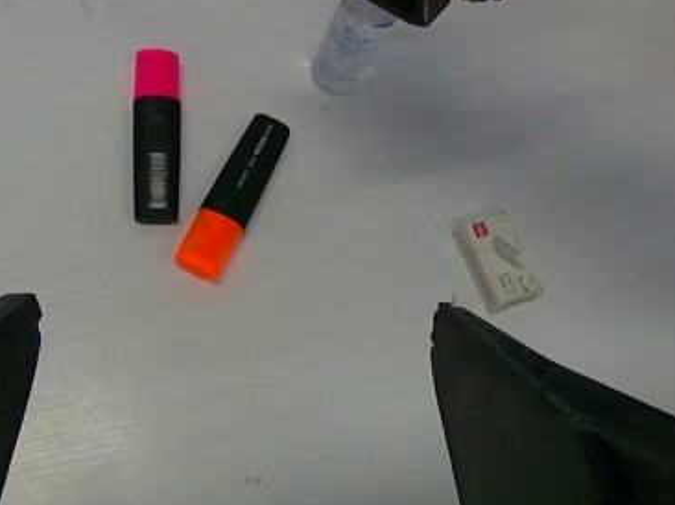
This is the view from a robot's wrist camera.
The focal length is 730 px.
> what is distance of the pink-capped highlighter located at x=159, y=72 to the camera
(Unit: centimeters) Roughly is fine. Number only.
42
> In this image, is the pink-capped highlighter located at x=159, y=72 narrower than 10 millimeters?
No.
